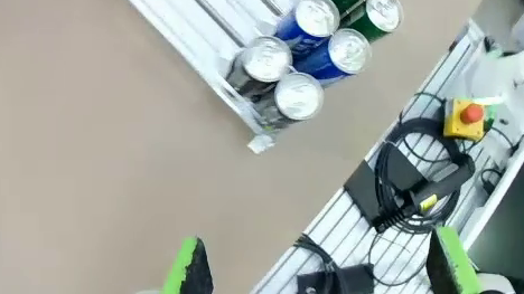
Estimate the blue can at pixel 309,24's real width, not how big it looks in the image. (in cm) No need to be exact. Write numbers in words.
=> five centimetres
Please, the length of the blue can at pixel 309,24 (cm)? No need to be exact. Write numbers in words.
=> seven centimetres
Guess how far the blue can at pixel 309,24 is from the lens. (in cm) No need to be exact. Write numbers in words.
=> forty-three centimetres
